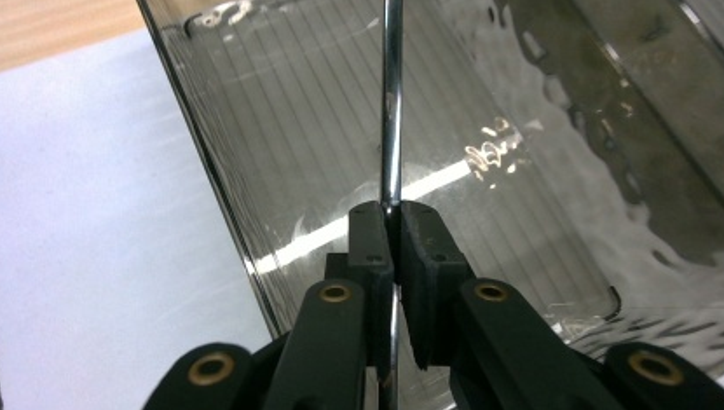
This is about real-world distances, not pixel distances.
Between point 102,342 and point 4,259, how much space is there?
0.220 ft

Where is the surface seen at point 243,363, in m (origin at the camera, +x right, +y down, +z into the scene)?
(-0.018, 0.024, 0.057)

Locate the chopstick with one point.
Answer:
(391, 102)

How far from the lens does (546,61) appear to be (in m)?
0.172

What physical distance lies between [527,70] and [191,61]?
18.5cm

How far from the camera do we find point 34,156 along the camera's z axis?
0.659 feet

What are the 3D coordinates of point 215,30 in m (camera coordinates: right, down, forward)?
(-0.088, -0.105, 0.226)

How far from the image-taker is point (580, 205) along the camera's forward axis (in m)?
0.189

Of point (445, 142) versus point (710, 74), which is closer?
point (710, 74)

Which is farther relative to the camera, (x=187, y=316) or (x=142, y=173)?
(x=142, y=173)

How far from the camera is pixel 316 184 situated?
0.201 metres

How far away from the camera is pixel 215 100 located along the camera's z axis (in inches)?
8.39

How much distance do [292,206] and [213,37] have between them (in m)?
0.117

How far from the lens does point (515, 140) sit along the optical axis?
0.211m

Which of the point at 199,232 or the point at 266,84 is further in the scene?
the point at 266,84

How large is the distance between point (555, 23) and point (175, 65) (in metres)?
0.154

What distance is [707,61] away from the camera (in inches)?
5.83

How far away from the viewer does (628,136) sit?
14.9cm
